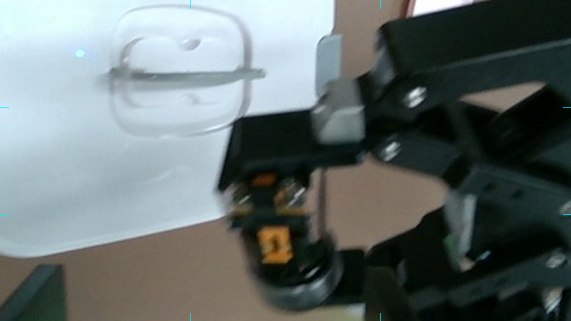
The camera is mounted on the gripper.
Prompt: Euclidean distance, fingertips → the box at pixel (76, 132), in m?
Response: 0.214 m.

